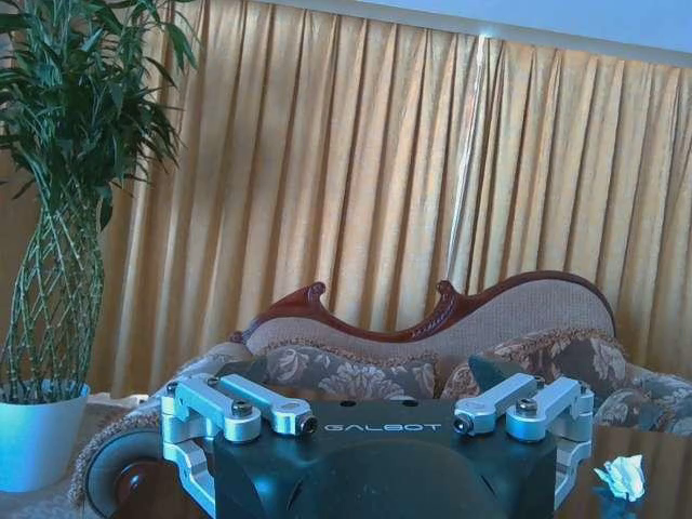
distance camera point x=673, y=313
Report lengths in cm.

250.4 centimeters.

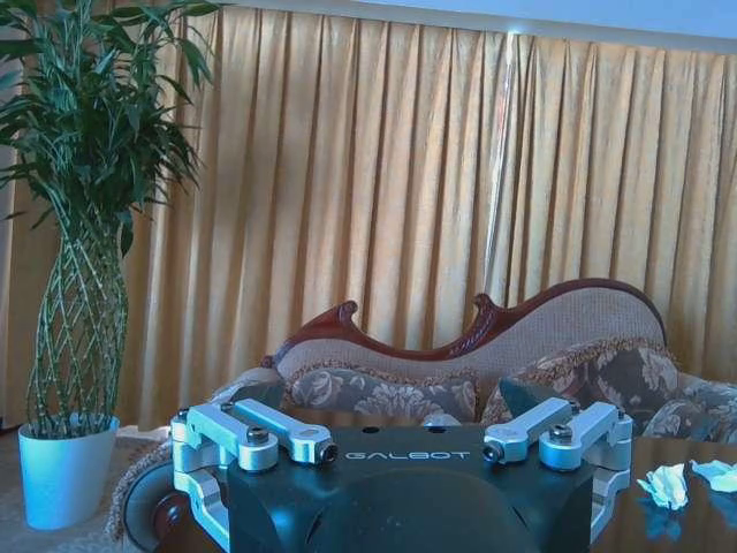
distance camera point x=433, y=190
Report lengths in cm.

241.5 centimeters.

